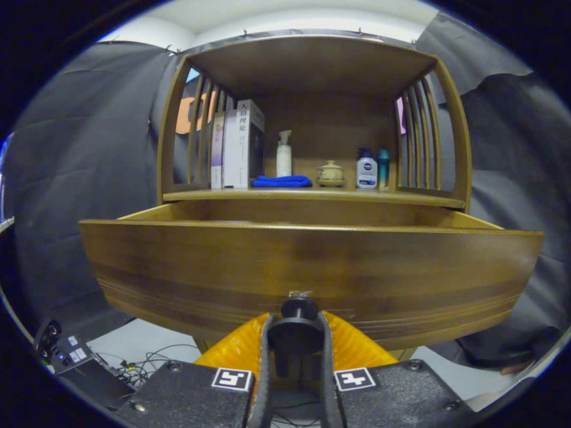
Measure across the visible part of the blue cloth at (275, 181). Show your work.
True span ~ 13.8 cm
Edge pixels: (254, 181), (310, 181)
Span in pixels = 310 - 254 = 56 px
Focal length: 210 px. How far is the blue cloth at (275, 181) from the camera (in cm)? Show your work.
Distance from the camera = focal length * true span / span in pixels = 210 * 13.8 / 56 = 51.8 cm
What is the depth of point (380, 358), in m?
0.075
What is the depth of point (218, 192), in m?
0.315
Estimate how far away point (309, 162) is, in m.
0.611
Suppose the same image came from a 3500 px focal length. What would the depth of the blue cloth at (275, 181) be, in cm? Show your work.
Distance from the camera = focal length * true span / span in pixels = 3500 * 13.8 / 56 = 862.5 cm
